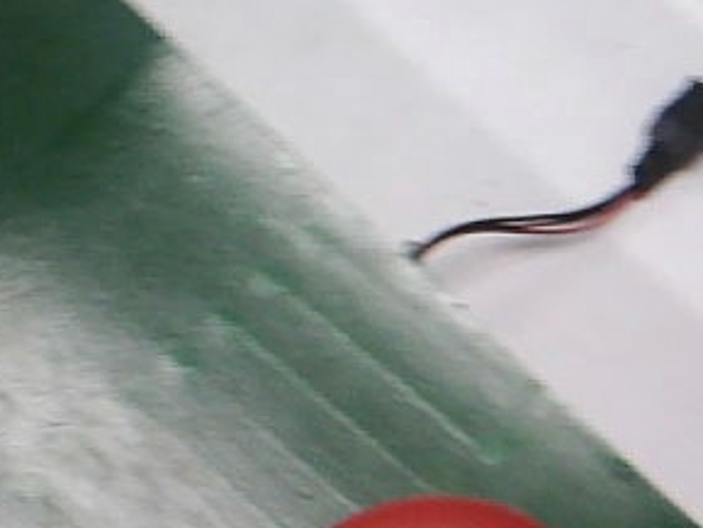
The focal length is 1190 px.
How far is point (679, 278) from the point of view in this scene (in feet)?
1.210

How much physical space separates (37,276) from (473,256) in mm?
135

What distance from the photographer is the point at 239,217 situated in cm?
30.2

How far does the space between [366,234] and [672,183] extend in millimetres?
129

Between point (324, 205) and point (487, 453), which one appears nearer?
point (487, 453)

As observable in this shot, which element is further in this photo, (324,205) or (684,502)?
(684,502)

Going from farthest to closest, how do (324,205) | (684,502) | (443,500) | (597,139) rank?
(597,139), (684,502), (324,205), (443,500)

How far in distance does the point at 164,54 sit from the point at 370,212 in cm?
8.8

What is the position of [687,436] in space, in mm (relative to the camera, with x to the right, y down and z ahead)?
(100, 51, 350)

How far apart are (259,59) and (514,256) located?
0.105 metres

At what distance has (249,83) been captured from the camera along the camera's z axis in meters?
0.390

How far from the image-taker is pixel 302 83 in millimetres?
391

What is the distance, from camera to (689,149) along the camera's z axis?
37.5cm

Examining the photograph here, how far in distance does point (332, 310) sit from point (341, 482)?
42 mm

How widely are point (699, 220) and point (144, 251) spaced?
0.587 feet

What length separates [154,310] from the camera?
0.294 m

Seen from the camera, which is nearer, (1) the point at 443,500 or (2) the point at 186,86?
(1) the point at 443,500

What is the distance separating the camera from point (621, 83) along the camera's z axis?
0.393 metres

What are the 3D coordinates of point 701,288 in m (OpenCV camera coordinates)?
(0.109, 0.008, 0.368)

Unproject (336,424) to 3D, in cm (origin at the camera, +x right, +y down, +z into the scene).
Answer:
(-0.3, 3.8, 28.4)

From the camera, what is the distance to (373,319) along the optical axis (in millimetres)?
292

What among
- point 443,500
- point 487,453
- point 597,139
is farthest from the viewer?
point 597,139

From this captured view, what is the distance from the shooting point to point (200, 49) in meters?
0.395
